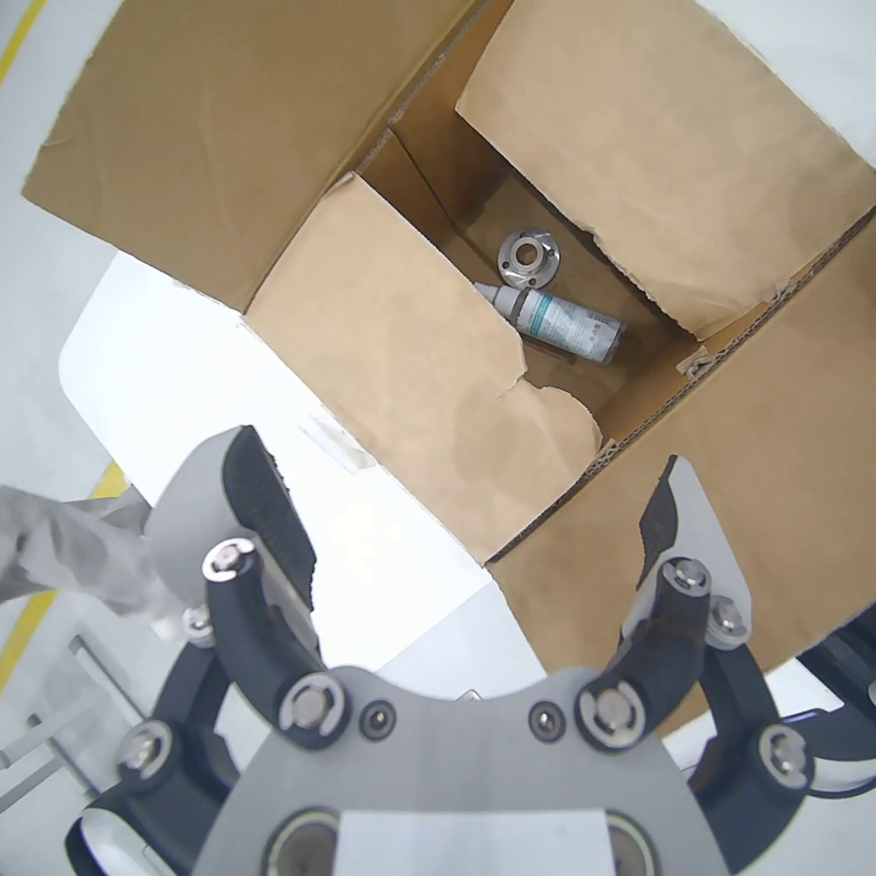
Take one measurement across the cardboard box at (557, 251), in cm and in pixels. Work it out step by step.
True size ~ 30.6 cm
Edge pixels: (374, 454), (743, 46)
Size in the image = sqrt((743 - 374)**2 + (454 - 46)**2) = 550 px
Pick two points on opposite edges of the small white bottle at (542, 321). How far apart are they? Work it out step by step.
True size ~ 3.8 cm
Edge pixels: (536, 338), (552, 296)
Size in the image = sqrt((552 - 536)**2 + (338 - 296)**2) = 45 px
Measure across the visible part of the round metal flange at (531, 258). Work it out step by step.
True size ~ 5.7 cm
Edge pixels: (498, 258), (559, 258)
Size in the image = 559 - 498 = 61 px
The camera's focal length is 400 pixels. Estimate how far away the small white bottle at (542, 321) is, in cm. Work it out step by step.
Distance from the camera = focal length * true size / size in the image = 400 * 3.8 / 45 = 33.8 cm
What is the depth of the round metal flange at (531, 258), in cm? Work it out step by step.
Distance from the camera = focal length * true size / size in the image = 400 * 5.7 / 61 = 37.4 cm
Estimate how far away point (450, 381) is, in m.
0.241
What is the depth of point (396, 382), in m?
0.250
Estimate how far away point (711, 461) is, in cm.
20.0
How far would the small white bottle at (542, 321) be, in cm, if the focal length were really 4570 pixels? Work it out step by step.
Distance from the camera = focal length * true size / size in the image = 4570 * 3.8 / 45 = 385.9 cm
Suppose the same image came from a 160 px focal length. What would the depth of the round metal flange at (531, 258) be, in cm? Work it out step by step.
Distance from the camera = focal length * true size / size in the image = 160 * 5.7 / 61 = 15.0 cm
